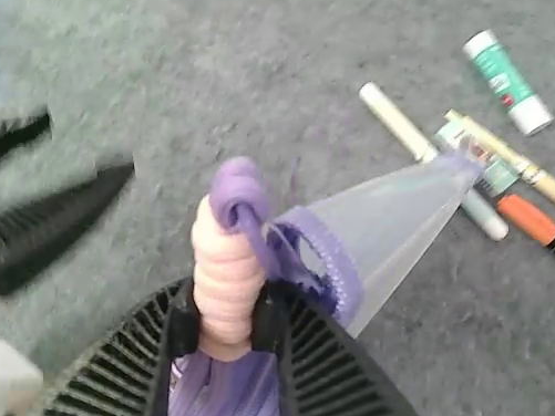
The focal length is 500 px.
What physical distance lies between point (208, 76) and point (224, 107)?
0.089 ft

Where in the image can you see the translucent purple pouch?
(400, 215)

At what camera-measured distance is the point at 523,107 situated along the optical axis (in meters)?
0.339

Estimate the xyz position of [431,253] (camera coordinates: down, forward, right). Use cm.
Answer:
(2.9, 32.2, 9.6)

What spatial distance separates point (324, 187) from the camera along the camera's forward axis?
334 millimetres

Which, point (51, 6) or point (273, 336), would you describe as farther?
point (51, 6)

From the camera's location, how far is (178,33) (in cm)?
36.6

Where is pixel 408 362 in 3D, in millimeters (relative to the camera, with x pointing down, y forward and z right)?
(93, 308, 78)

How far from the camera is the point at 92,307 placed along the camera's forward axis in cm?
32.4

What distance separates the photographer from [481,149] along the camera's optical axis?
1.100ft

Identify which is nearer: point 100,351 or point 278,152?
point 100,351

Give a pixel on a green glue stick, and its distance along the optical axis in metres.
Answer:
(505,81), 0.342 metres

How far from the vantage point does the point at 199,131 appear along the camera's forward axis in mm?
345

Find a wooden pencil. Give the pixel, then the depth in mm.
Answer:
(533, 175), 329 mm

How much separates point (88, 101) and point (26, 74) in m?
0.056

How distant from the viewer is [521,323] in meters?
0.311

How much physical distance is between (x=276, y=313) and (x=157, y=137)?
0.252 meters

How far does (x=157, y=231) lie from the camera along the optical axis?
1.089 feet

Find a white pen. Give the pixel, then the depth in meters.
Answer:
[422,147], 0.336 meters

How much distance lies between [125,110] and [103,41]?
61 millimetres
